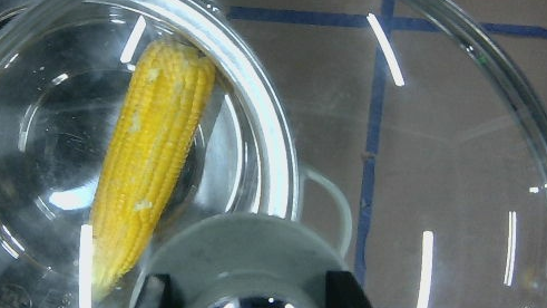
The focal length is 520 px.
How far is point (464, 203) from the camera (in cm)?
41.8
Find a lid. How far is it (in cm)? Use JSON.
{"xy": [420, 132], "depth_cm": 41.2}
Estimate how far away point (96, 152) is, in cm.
37.8
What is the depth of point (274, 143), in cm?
28.2
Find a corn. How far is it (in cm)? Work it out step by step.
Pixel: (173, 79)
Edge pixels: (106, 158), (175, 184)
Apparent span = √((175 − 106)² + (184 − 158)²) = 74 px
Actual span ≈ 4.7 cm
Distance = focal length × actual span ÷ apparent span = 520 × 4.7 ÷ 74 = 33.0 cm
